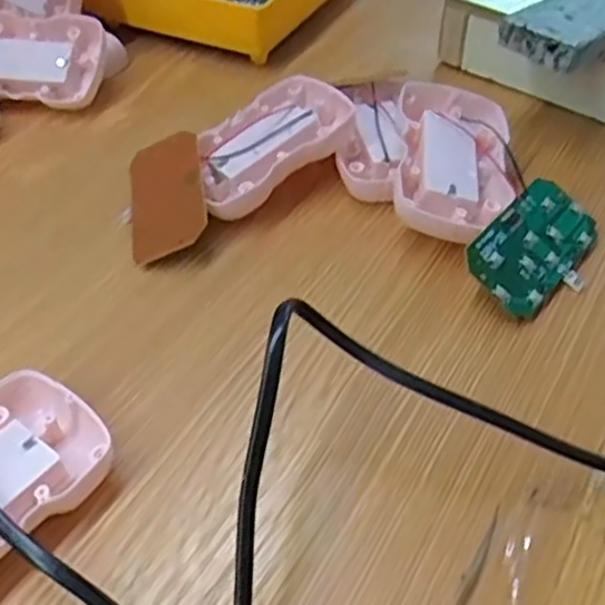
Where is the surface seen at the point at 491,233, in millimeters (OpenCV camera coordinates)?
(81, -30, 316)

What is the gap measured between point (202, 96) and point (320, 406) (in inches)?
9.29

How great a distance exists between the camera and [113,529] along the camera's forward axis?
24.6 cm

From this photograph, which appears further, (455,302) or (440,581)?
(455,302)

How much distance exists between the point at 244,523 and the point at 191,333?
0.114 metres

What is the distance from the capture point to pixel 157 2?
0.448 metres

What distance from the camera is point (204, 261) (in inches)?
13.22

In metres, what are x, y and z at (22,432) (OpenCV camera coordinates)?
(-0.095, 0.044, 0.256)

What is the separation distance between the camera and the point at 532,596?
230mm

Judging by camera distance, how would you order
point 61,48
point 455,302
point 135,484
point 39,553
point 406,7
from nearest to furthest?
point 39,553 → point 135,484 → point 455,302 → point 61,48 → point 406,7

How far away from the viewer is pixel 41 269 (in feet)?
1.106

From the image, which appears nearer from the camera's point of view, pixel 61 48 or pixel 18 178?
pixel 18 178

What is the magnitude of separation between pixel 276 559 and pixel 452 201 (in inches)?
6.80

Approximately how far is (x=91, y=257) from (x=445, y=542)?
0.198 m

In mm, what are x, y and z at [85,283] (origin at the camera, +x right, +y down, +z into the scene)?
(-96, -9, 330)

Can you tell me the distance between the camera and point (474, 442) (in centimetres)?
26.6

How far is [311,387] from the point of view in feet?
0.934

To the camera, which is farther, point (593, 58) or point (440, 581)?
point (593, 58)

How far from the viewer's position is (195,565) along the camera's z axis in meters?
0.238

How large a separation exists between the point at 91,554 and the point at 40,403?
0.059 m

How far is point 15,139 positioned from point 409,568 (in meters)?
0.306

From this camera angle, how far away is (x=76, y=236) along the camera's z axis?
0.349 metres

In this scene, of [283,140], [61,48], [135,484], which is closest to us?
[135,484]
